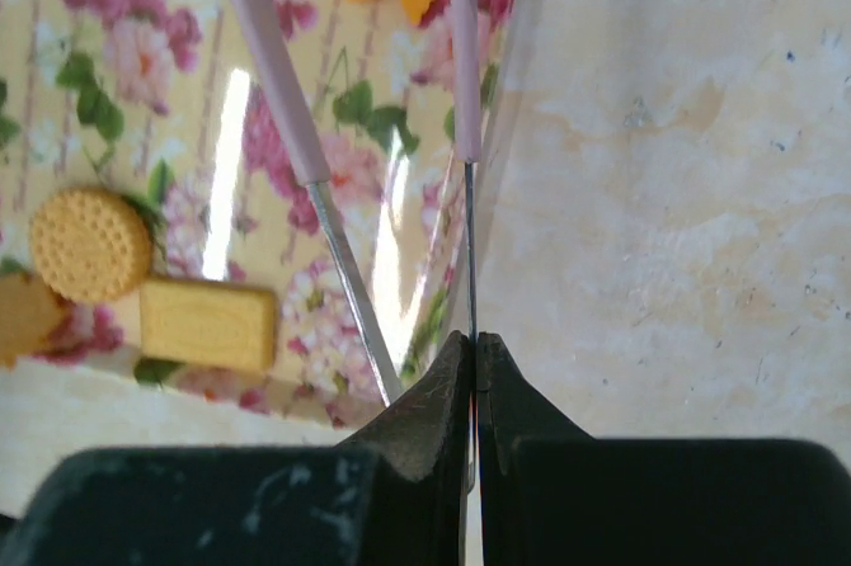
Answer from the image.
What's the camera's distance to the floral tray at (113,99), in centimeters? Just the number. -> 22.1
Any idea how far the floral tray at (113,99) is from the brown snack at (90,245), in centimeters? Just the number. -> 6.0
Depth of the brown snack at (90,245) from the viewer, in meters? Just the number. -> 0.222
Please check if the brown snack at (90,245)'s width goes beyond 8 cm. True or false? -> false
